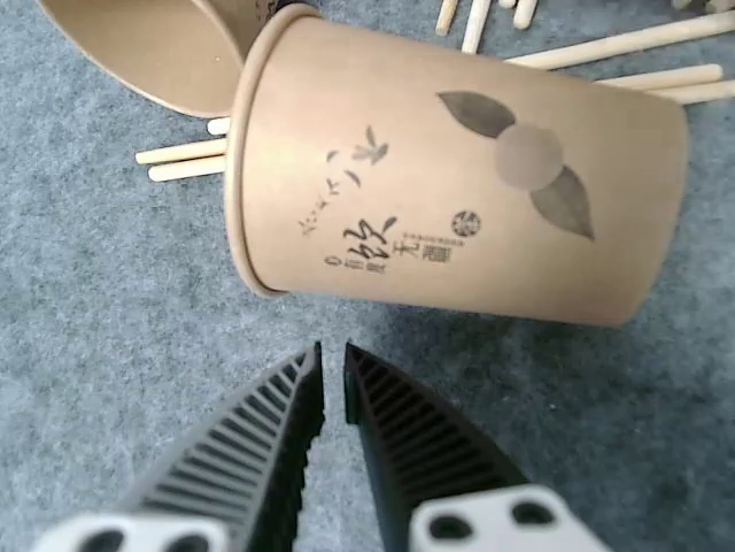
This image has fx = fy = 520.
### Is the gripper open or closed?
The gripper is nearly closed, with a narrow gap between its fingertips.

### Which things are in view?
Two brown paper cups, several light wooden sticks, a grey fabric-like surface and a gripper's two fingers are in view.

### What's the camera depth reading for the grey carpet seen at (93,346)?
17.4 centimetres.

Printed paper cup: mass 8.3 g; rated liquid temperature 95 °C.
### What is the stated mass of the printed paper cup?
8.3 g

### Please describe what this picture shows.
A gripper with dark ridged fingers is positioned over a grey, fabric-like surface on which a printed brown paper cup lies on its side, with another brown cup and several light wooden sticks nearby.

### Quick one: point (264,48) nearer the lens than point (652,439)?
Yes.

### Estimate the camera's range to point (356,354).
12.6 centimetres.

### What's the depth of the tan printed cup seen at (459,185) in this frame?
9.1 centimetres.

